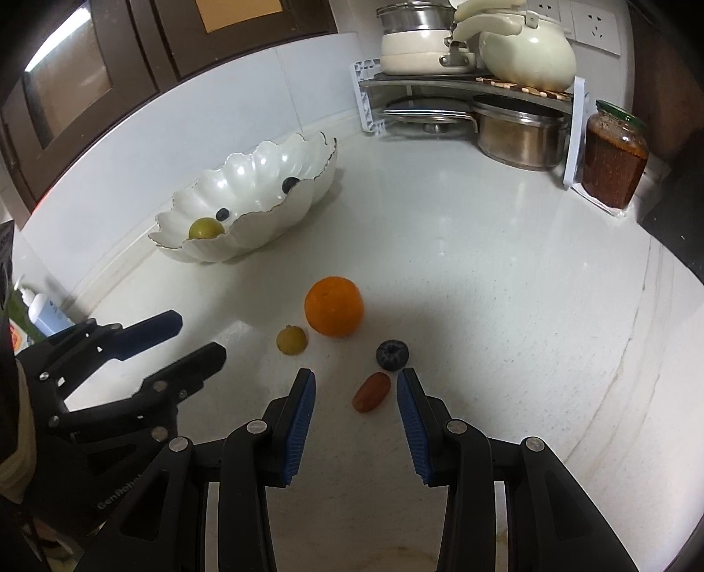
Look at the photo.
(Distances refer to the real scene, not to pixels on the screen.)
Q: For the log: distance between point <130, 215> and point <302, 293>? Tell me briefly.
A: 15.7 in or so.
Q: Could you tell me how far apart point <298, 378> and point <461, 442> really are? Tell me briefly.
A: Just about 2.8 in.
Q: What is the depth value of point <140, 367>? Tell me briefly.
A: That's 9.2 in.
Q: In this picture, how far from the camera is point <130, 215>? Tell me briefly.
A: About 13.6 in.
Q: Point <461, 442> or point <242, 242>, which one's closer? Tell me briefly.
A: It's point <461, 442>.
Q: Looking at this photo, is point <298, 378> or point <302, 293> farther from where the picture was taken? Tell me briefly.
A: point <302, 293>
